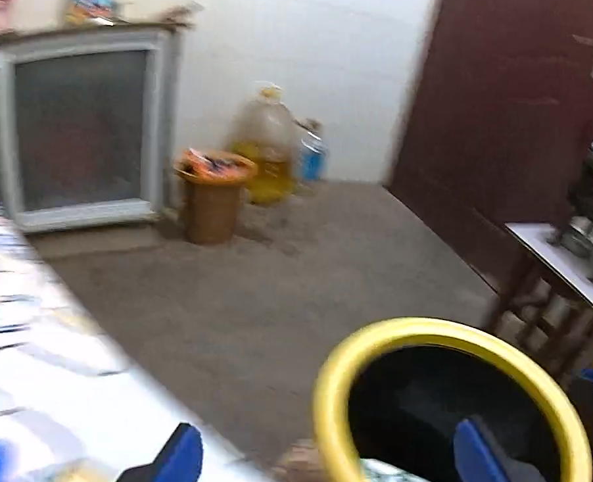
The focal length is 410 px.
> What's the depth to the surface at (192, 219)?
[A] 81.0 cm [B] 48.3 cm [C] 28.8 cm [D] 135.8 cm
D
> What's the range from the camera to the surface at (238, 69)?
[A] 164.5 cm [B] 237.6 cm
A
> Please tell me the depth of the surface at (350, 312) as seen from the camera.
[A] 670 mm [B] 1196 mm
B
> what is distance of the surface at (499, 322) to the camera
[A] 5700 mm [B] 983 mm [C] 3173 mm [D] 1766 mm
B
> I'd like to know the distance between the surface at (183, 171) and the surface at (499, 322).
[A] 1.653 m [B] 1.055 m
B
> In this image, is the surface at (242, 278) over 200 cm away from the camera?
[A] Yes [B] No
B
